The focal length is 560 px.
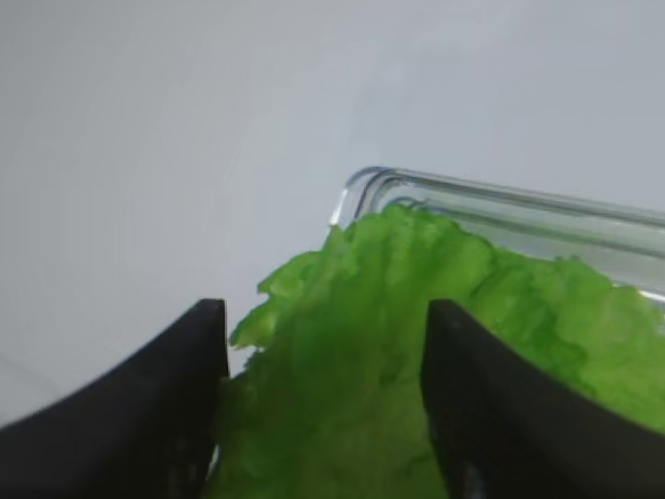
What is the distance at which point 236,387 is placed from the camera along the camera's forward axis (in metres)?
0.122

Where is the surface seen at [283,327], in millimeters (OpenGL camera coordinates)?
(-11, -18, -131)

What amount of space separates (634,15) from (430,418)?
0.175 metres

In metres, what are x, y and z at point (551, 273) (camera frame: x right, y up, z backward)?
(0.062, -0.007, -0.160)

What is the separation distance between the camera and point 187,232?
1.012 ft

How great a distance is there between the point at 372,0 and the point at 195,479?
0.247 metres

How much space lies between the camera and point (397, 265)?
150 millimetres

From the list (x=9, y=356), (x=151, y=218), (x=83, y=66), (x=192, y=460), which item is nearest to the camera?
(x=192, y=460)

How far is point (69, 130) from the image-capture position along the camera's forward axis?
40.9 cm

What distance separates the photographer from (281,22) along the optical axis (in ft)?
1.027

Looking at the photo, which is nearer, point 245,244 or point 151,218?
point 245,244

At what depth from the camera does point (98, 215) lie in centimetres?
35.9

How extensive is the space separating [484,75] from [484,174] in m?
0.044

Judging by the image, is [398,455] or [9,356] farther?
[9,356]

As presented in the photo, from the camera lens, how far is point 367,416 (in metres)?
0.145

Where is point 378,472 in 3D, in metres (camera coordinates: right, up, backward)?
(0.012, -0.057, -0.147)

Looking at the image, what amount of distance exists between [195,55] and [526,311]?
27.6 cm

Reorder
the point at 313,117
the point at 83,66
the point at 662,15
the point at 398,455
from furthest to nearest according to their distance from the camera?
the point at 83,66
the point at 313,117
the point at 662,15
the point at 398,455

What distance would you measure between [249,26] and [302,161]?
10.9 cm

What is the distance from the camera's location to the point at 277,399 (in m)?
0.127

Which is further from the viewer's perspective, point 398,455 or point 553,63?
point 553,63

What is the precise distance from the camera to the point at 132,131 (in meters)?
0.364

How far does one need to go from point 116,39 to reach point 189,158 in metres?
0.154
